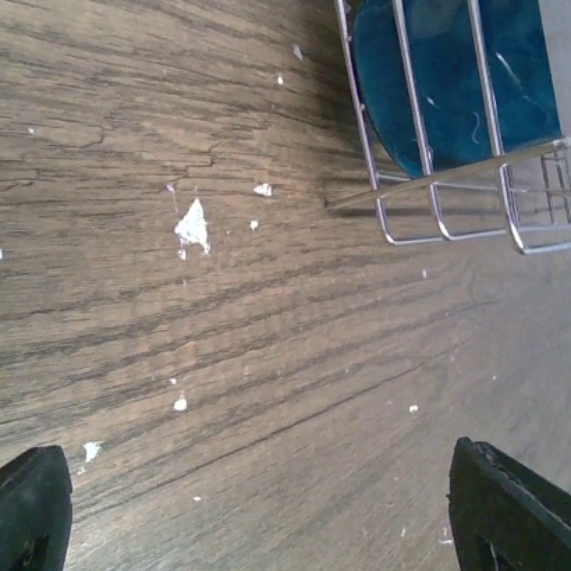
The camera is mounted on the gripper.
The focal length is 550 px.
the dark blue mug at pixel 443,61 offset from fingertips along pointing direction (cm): 15.1
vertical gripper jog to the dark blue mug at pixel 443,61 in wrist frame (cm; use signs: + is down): -6.0
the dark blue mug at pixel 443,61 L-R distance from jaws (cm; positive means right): 7.1
